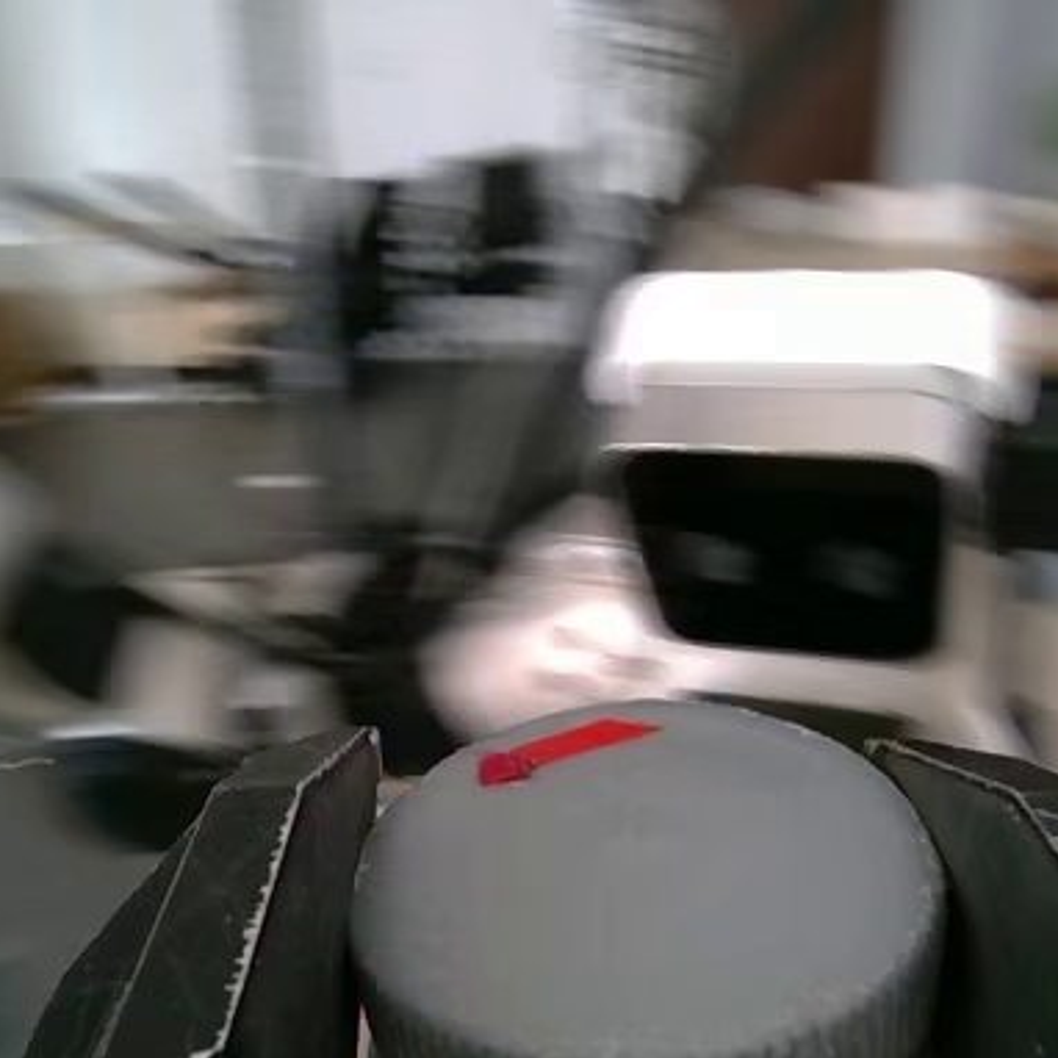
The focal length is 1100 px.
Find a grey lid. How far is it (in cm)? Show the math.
Pixel: (635, 926)
Endpoints: (355, 934), (937, 934)
Apparent span = 937 − 355 = 582 px
Physical span ≈ 4.2 cm
Distance from the camera = focal length × physical span ÷ apparent span = 1100 × 4.2 ÷ 582 = 7.9 cm
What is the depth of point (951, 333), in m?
0.122
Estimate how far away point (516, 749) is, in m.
0.102
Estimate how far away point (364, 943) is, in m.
0.079
